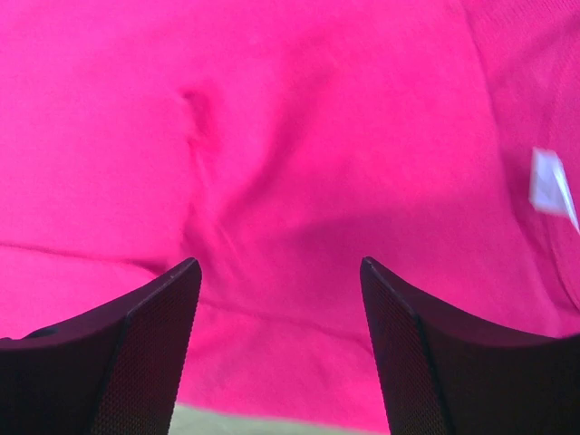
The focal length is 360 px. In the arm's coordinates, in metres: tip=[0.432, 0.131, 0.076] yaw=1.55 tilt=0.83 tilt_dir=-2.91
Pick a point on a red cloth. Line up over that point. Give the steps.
Red cloth: at (283, 140)
Spot straight below the gripper: (306, 246)
Error right in the picture ≈ -0.013 m
Error up in the picture ≈ 0.060 m
Picture right, in the arm's axes = (cos(yaw), sin(yaw)) = (cos(1.55), sin(1.55)) = (0.021, 1.000)
Picture up, in the arm's axes = (-sin(yaw), cos(yaw)) = (-1.000, 0.021)
Move = error right × picture right + error up × picture up = -0.013 × (0.021, 1.000) + 0.060 × (-1.000, 0.021) = (-0.060, -0.012) m
New position = tip + move = (0.432, 0.131) + (-0.060, -0.012) = (0.372, 0.119) m
Distance to move = √((-0.060)² + (-0.012)²) = 0.061 m
Lined up to begin with (within 0.02 m)? 0.061 ≥ 0.02, so no
